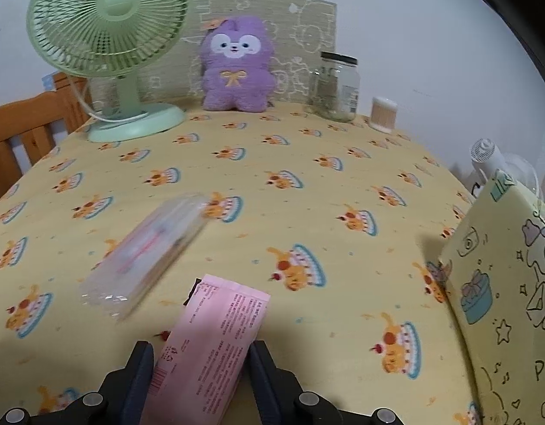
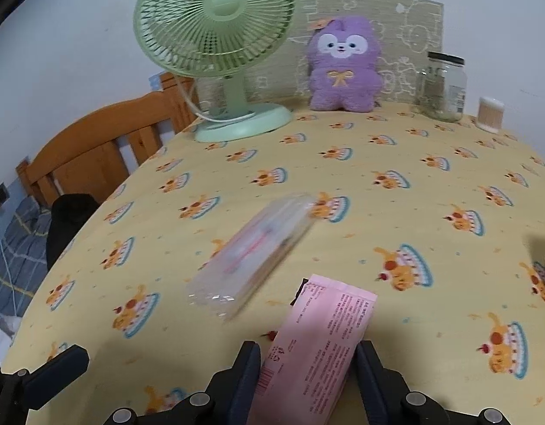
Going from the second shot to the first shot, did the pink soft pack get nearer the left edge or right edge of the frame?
Left edge.
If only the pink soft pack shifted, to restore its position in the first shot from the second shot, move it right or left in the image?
Left.
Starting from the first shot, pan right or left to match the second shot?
Left.
